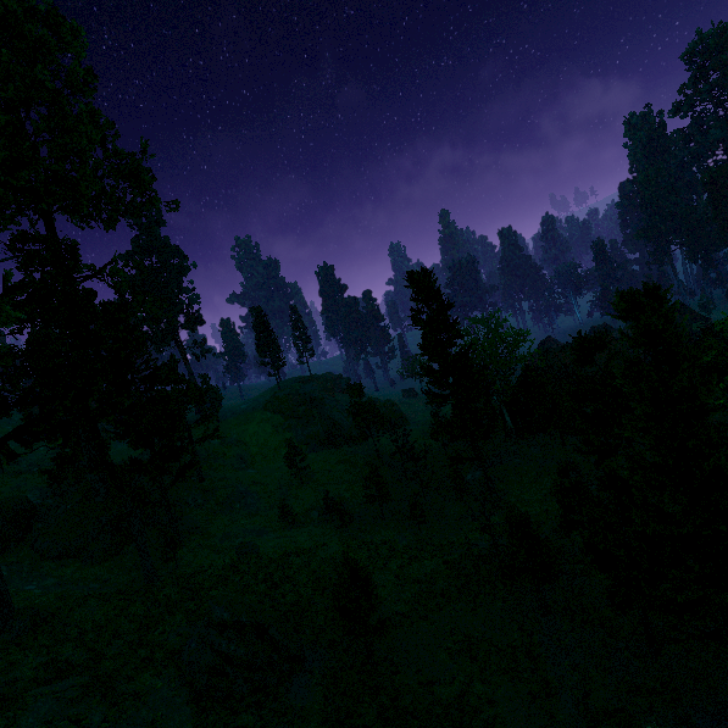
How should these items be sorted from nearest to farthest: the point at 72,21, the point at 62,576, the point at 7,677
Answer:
the point at 7,677
the point at 62,576
the point at 72,21

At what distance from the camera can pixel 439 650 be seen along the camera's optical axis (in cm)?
2160

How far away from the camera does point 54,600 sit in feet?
94.0

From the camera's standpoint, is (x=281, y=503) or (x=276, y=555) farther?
(x=281, y=503)

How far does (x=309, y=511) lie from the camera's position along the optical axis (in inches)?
1756

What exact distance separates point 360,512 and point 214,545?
15459mm

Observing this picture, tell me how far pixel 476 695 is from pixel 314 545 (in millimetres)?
20482

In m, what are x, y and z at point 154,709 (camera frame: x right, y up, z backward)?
(-9.38, -15.46, -16.89)

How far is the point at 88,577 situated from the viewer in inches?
1287

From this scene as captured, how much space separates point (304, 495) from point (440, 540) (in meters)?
18.6

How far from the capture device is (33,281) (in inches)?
1251

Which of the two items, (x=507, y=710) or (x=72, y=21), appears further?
(x=72, y=21)

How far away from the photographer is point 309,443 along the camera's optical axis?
61633 mm

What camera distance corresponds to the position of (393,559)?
31.9 m

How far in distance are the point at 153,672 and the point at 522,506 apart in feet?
104

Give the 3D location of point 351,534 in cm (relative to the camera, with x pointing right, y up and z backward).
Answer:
(-127, -1689, -3793)

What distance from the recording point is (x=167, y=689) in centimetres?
1802

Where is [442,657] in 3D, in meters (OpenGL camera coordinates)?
(4.21, -16.08, -21.06)

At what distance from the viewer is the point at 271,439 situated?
201 feet

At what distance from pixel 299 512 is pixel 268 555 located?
32.7ft

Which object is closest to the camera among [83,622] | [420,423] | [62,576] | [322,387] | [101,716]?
[101,716]

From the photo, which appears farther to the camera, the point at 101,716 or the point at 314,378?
the point at 314,378

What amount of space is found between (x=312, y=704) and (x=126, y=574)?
918 inches
